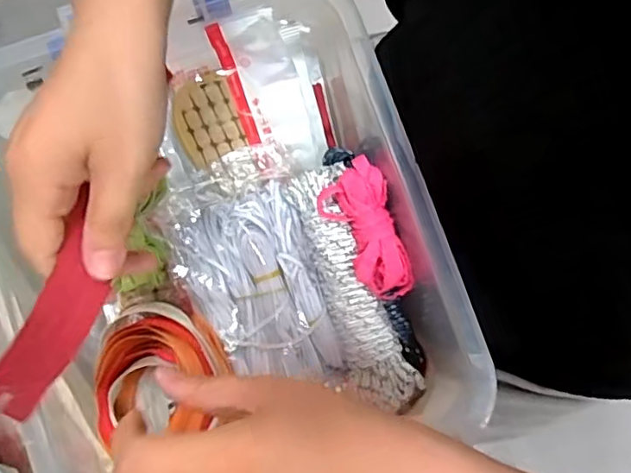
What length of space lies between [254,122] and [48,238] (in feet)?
0.601

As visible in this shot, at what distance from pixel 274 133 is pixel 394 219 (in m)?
0.107

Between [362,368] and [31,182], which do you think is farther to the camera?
[362,368]

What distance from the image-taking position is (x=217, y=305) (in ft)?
1.293

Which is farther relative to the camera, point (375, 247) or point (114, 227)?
point (375, 247)

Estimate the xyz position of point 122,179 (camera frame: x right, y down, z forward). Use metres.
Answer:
(-0.082, -0.024, 0.246)

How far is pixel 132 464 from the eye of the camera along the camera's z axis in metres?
0.221

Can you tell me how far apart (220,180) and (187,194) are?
24 millimetres

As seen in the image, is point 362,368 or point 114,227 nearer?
point 114,227

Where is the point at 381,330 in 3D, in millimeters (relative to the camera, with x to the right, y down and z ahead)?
(42, 60, 367)

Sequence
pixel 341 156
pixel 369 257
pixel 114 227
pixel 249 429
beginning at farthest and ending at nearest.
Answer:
pixel 341 156 → pixel 369 257 → pixel 114 227 → pixel 249 429

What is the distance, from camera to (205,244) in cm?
39.1

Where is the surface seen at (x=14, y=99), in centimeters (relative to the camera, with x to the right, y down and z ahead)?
(-17.8, -8.1, 34.6)

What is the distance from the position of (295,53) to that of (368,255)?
0.489ft

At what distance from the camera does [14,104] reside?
13.68 inches

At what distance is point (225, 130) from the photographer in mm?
397

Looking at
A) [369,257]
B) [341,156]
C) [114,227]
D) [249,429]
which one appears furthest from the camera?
[341,156]

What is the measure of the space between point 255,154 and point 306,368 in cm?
15.0

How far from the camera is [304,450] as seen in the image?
0.753ft

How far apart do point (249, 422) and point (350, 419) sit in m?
0.044

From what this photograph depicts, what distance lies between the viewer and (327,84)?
1.365 ft

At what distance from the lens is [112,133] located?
0.236m

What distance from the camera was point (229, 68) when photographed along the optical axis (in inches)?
15.06
